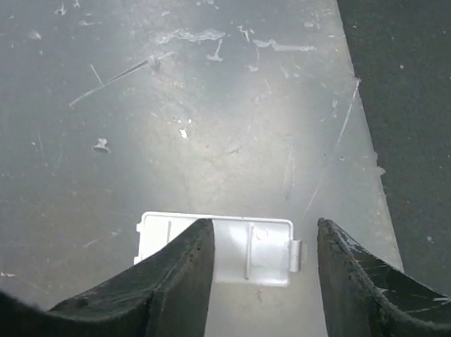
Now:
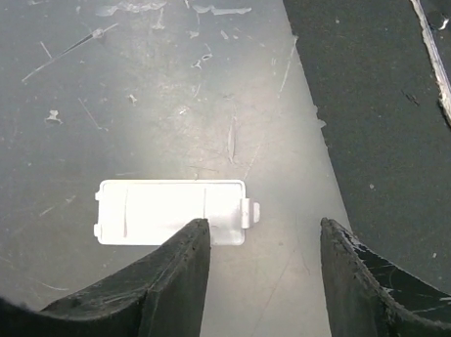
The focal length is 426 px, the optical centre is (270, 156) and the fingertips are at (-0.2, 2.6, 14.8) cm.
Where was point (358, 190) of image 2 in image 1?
[415, 242]
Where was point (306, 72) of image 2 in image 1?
[368, 117]
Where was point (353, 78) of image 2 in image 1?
[415, 126]
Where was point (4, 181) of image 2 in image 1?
[46, 208]
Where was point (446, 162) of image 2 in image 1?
out of view
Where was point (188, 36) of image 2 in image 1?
[246, 70]
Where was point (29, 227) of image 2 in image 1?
[71, 258]
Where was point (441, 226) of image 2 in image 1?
out of view
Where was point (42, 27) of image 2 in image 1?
[93, 50]
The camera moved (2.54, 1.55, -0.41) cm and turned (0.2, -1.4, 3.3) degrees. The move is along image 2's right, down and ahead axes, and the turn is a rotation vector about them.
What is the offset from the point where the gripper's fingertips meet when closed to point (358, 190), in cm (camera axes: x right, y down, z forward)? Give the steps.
In image 1: (415, 242)
Lens distortion: small
Without the rotation = (415, 242) rotated by (-0.2, 1.4, -3.3) degrees = (432, 235)
Disparity in x = 432 - 358 = 74 px
Pixels from centre = 432 - 270 = 162 px
Depth = (focal length * move right - pixels from centre * move ahead) / disparity = (426 * 2.54 - 162 * (-0.41)) / 74 = (1082.04 - (-66.42)) / 74 = 1148.46 / 74 = 15.5 cm
Right of the camera = (x - centre x) * depth / focal length = (358 - 270) * 15.5 / 426 = 3.2 cm
Down from the camera = (y - centre y) * depth / focal length = (190 - 156) * 15.5 / 426 = 1.2 cm
From the fingertips = (right, down, depth) - fingertips = (3.2, 1.2, 15.5) - (-0.2, 2.6, 14.8) = (3.4, -1.4, 0.7) cm
If I closed now, would that point be between the fingertips? maybe
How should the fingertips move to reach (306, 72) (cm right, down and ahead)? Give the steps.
In image 1: (368, 117)
Lens distortion: small
Without the rotation = (368, 117) rotated by (-0.2, 1.4, -3.3) degrees = (377, 112)
Disparity in x = 377 - 306 = 71 px
Pixels from centre = 377 - 270 = 107 px
Depth = (focal length * move right - pixels from centre * move ahead) / disparity = (426 * 2.54 - 107 * (-0.41)) / 71 = (1082.04 - (-43.87)) / 71 = 1125.91 / 71 = 15.9 cm
Right of the camera = (x - centre x) * depth / focal length = (306 - 270) * 15.9 / 426 = 1.3 cm
Down from the camera = (y - centre y) * depth / focal length = (72 - 156) * 15.9 / 426 = -3.1 cm
From the fingertips = (right, down, depth) - fingertips = (1.3, -3.1, 15.9) - (-0.2, 2.6, 14.8) = (1.5, -5.7, 1.1) cm
If I closed now, would that point be between the fingertips? no
